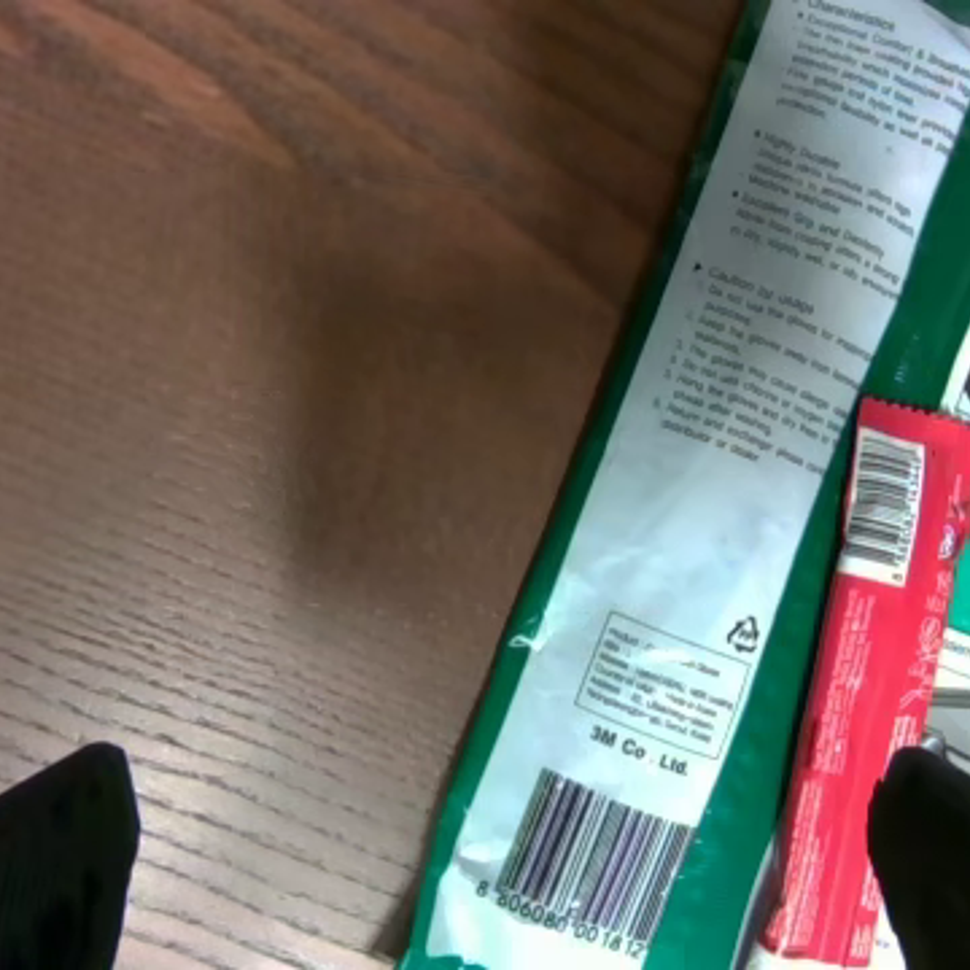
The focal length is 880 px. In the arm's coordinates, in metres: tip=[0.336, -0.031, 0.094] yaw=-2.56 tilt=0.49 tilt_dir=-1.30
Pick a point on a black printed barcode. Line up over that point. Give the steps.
Black printed barcode: pixel (594, 858)
Going straight down, the gripper lands at: (418, 637)
Error right in the picture ≈ 0.038 m
Error up in the picture ≈ -0.046 m
Picture right, in the arm's axes = (cos(yaw), sin(yaw)) = (cos(-2.56), sin(-2.56)) = (-0.836, -0.549)
Picture up, in the arm's axes = (-sin(yaw), cos(yaw)) = (0.549, -0.836)
Move = error right · picture right + error up · picture up = 0.038 · (-0.836, -0.549) + (-0.046) · (0.549, -0.836) = (-0.057, 0.018) m
New position = tip + move = (0.336, -0.031) + (-0.057, 0.018) = (0.279, -0.013) m
Length of the move = √((-0.057)² + 0.018²) = 0.060 m
Lined up already (within 0.02 m)? 0.060 ≥ 0.02, so no
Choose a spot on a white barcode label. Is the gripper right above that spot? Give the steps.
White barcode label: pixel (887, 456)
Going straight down, the gripper lands at: (418, 637)
Error right in the picture ≈ 0.102 m
Error up in the picture ≈ 0.042 m
Picture right, in the arm's axes = (cos(yaw), sin(yaw)) = (cos(-2.56), sin(-2.56)) = (-0.836, -0.549)
Picture up, in the arm's axes = (-sin(yaw), cos(yaw)) = (0.549, -0.836)
Move = error right · picture right + error up · picture up = 0.102 · (-0.836, -0.549) + 0.042 · (0.549, -0.836) = (-0.062, -0.091) m
New position = tip + move = (0.336, -0.031) + (-0.062, -0.091) = (0.274, -0.122) m
Length of the move = √((-0.062)² + (-0.091)²) = 0.110 m
Lined up (within 0.02 m)? 0.110 ≥ 0.02, so no
